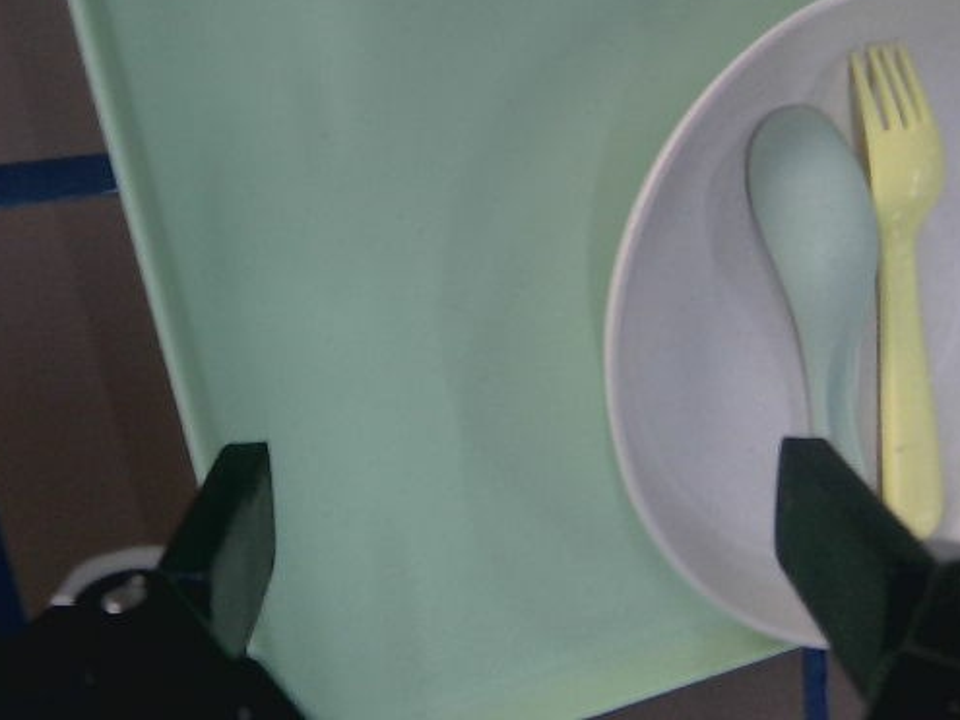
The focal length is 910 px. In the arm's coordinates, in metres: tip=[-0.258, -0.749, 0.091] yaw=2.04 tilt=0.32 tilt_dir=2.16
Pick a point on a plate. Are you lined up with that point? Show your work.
Plate: pixel (703, 360)
Where the gripper would land: (403, 340)
Gap right in the picture: about 0.089 m
Gap up in the picture: about -0.013 m
Picture right, in the arm's axes = (cos(yaw), sin(yaw)) = (cos(2.04), sin(2.04)) = (-0.452, 0.892)
Picture up, in the arm's axes = (-sin(yaw), cos(yaw)) = (-0.892, -0.452)
Move = gap right * picture right + gap up * picture up = 0.089 * (-0.452, 0.892) + (-0.013) * (-0.892, -0.452) = (-0.029, 0.085) m
Target = tip + move = (-0.258, -0.749) + (-0.029, 0.085) = (-0.287, -0.664) m
Distance to move = sqrt((-0.029)^2 + 0.085^2) = 0.090 m
Lined up (within 0.02 m)? 0.090 >= 0.02, so no
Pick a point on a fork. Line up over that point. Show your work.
Fork: pixel (900, 129)
Where the gripper would land: (403, 340)
Gap right in the picture: about 0.143 m
Gap up in the picture: about 0.054 m
Picture right, in the arm's axes = (cos(yaw), sin(yaw)) = (cos(2.04), sin(2.04)) = (-0.452, 0.892)
Picture up, in the arm's axes = (-sin(yaw), cos(yaw)) = (-0.892, -0.452)
Move = gap right * picture right + gap up * picture up = 0.143 * (-0.452, 0.892) + 0.054 * (-0.892, -0.452) = (-0.113, 0.103) m
Target = tip + move = (-0.258, -0.749) + (-0.113, 0.103) = (-0.371, -0.646) m
Distance to move = sqrt((-0.113)^2 + 0.103^2) = 0.153 m
Lined up before moving (within 0.02 m)? 0.153 >= 0.02, so no
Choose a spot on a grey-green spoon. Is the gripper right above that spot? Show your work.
Grey-green spoon: pixel (805, 177)
Where the gripper would land: (403, 340)
Gap right in the picture: about 0.111 m
Gap up in the picture: about 0.041 m
Picture right, in the arm's axes = (cos(yaw), sin(yaw)) = (cos(2.04), sin(2.04)) = (-0.452, 0.892)
Picture up, in the arm's axes = (-sin(yaw), cos(yaw)) = (-0.892, -0.452)
Move = gap right * picture right + gap up * picture up = 0.111 * (-0.452, 0.892) + 0.041 * (-0.892, -0.452) = (-0.087, 0.080) m
Target = tip + move = (-0.258, -0.749) + (-0.087, 0.080) = (-0.345, -0.669) m
Distance to move = sqrt((-0.087)^2 + 0.080^2) = 0.118 m
Lined up (within 0.02 m)? 0.118 >= 0.02, so no
